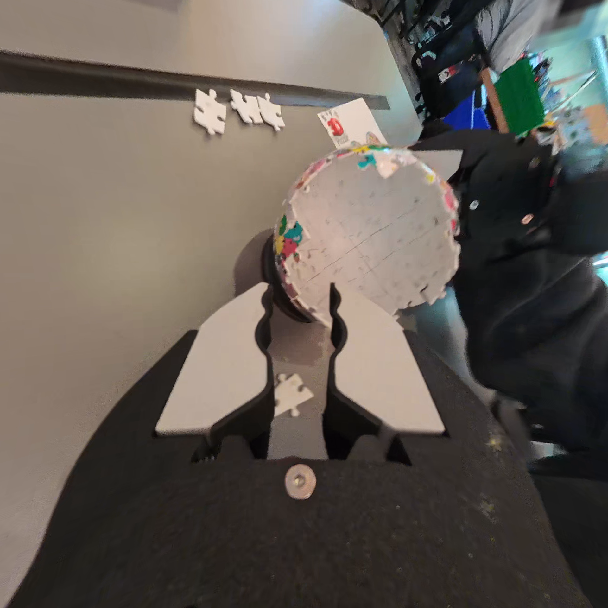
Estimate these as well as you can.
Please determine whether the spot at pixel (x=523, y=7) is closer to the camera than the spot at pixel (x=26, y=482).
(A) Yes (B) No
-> B
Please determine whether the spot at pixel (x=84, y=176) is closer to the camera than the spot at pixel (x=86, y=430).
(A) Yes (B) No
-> B
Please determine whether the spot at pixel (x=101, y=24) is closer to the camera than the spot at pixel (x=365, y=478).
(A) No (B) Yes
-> A
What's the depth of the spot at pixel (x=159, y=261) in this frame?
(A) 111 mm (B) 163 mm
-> B
